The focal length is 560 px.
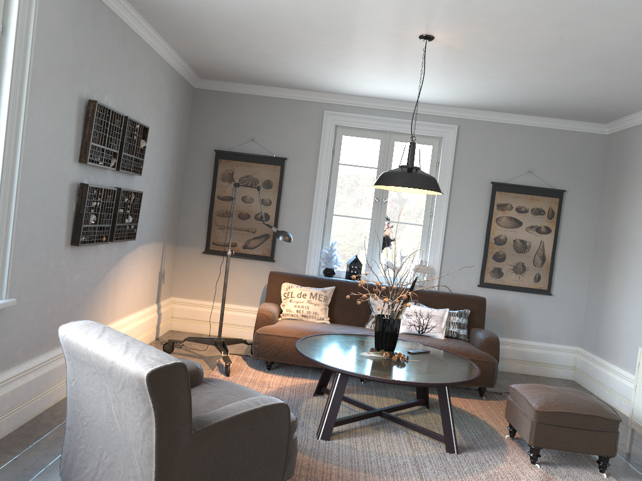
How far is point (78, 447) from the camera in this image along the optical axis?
8.09 feet

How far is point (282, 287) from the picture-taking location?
537 cm

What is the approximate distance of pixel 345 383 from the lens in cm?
357

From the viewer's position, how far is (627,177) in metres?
5.41

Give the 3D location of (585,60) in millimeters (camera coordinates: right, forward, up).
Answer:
(1889, 3966, 1260)

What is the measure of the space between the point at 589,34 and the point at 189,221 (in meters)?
4.20

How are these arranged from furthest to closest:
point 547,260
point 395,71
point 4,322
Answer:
point 547,260
point 395,71
point 4,322

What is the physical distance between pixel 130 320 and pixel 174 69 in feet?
7.84

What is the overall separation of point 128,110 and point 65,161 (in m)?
1.02

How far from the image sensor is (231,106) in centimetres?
603

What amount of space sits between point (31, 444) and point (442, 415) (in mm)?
2411

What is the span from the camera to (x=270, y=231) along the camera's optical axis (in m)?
6.01

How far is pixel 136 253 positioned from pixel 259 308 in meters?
1.18

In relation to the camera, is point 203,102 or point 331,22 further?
point 203,102

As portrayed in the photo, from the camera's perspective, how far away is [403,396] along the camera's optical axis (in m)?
4.61

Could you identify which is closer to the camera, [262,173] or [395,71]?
[395,71]

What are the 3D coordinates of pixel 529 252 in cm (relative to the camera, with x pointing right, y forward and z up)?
(223, 593, -16)

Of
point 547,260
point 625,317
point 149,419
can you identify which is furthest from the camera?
point 547,260

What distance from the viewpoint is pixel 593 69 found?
415 cm

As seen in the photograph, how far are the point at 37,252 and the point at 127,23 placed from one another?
1876mm

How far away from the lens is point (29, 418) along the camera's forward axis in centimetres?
329

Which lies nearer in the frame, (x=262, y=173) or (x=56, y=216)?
(x=56, y=216)

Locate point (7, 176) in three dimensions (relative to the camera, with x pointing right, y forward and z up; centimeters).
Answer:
(-160, 283, 31)
